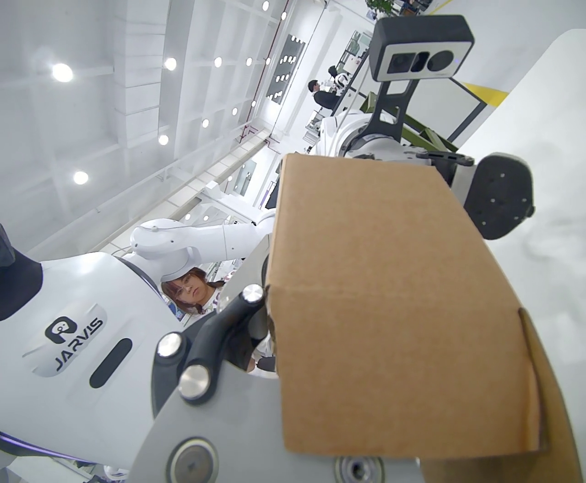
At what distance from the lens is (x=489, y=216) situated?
0.15m

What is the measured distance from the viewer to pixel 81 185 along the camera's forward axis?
363.1cm

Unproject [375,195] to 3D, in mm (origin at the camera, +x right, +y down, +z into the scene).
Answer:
(39, -15, 95)

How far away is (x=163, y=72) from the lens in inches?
161.92

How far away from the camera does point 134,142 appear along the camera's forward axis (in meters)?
4.23

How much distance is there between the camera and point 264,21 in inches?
209.03

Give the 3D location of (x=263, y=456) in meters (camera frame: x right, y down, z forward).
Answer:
(-0.005, 0.051, 0.045)

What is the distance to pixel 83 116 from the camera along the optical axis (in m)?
3.14

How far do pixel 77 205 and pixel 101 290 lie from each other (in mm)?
4861

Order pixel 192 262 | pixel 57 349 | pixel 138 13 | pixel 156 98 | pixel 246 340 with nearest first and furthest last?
pixel 246 340
pixel 57 349
pixel 192 262
pixel 138 13
pixel 156 98

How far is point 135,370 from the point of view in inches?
11.94

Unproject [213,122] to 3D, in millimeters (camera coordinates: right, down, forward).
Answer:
(-1997, -2909, 5912)

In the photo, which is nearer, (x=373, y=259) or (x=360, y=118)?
(x=373, y=259)

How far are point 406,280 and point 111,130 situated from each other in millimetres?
5111

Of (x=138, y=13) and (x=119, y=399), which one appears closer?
(x=119, y=399)

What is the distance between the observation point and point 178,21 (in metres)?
3.61

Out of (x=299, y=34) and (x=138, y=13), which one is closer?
(x=138, y=13)

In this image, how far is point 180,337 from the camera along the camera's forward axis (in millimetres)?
69

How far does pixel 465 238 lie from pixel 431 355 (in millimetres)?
48

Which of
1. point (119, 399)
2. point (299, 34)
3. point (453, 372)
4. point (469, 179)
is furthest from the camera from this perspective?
point (299, 34)

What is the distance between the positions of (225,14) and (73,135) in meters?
3.81

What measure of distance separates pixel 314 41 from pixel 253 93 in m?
2.14

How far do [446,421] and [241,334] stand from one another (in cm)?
6.3
